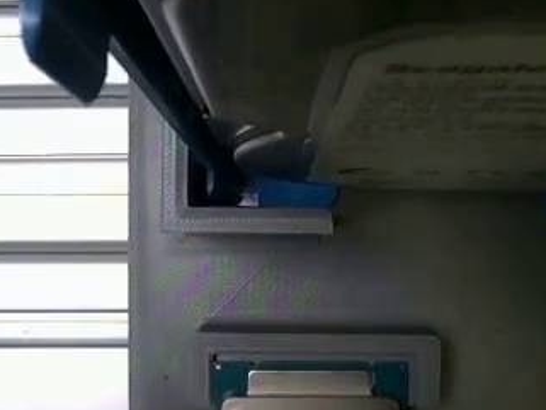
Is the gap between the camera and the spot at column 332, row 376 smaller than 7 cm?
No.
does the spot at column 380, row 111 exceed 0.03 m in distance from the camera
Yes.
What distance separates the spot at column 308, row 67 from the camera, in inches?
The spot at column 308, row 67 sits about 2.2 in away.
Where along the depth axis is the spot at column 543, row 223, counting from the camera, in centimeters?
Looks like 16.5 cm.
